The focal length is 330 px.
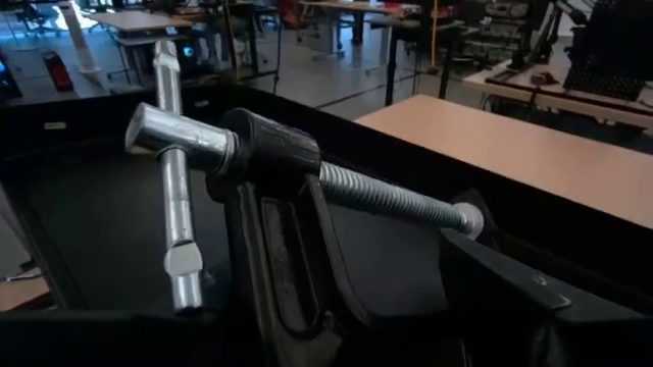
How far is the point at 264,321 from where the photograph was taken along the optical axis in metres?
0.073

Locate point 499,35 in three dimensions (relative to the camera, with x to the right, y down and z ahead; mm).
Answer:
(2157, -1900, 4159)

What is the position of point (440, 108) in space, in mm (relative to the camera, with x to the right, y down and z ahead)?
(492, -339, 1463)

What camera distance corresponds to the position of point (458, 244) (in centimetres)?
9.2

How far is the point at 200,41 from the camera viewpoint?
3994 millimetres

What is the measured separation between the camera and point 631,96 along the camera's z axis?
1497 mm

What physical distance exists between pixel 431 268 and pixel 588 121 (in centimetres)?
204.6

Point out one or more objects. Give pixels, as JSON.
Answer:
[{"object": "C-clamp", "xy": [275, 204]}]

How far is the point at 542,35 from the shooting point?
2.166m

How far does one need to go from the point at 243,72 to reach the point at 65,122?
4181 millimetres

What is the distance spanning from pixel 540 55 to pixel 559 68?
0.780 feet

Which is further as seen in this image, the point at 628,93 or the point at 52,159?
the point at 628,93

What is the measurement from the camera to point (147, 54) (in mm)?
3655

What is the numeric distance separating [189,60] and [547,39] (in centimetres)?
362.5

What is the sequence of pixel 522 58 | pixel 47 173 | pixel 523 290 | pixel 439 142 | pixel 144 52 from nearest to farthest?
pixel 523 290, pixel 47 173, pixel 439 142, pixel 522 58, pixel 144 52

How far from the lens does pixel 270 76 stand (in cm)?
425.6

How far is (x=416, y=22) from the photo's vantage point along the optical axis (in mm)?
2434

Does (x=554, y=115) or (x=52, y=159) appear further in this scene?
(x=554, y=115)
